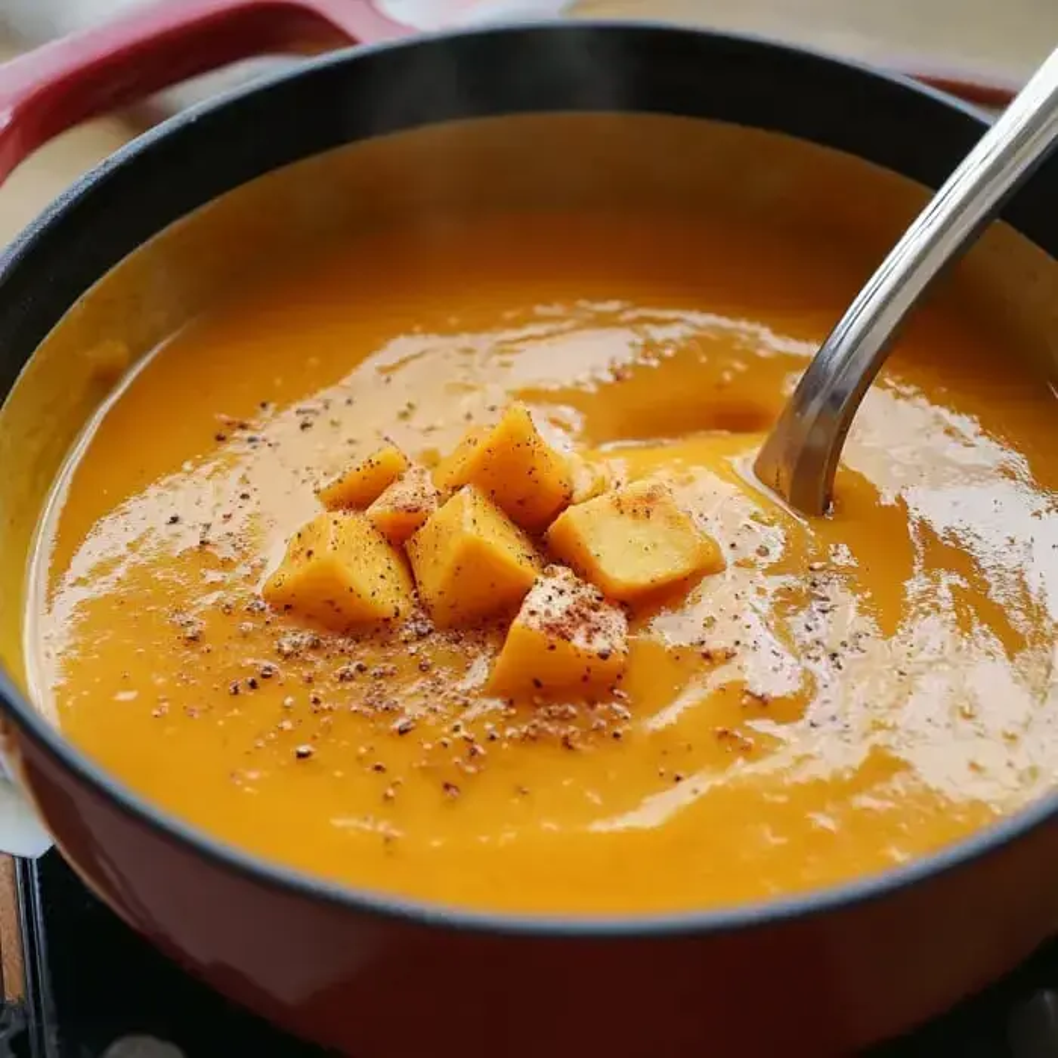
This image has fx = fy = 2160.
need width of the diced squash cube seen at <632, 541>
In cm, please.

My estimate is 2.2 cm.

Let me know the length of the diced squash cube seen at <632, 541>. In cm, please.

It comes to about 3.2 cm.

